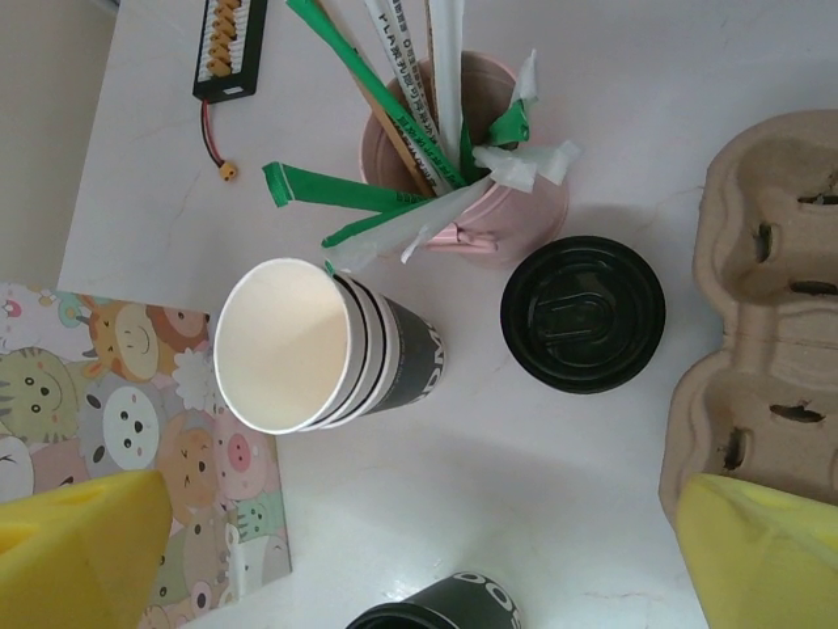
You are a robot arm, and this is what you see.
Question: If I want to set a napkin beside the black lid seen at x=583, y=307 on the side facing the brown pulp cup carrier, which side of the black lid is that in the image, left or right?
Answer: right

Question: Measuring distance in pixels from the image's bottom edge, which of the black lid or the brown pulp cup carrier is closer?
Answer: the brown pulp cup carrier

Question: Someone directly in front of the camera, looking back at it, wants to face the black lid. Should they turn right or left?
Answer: left

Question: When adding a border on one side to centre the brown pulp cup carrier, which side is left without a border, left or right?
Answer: left

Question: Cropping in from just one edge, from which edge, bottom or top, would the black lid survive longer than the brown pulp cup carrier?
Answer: bottom

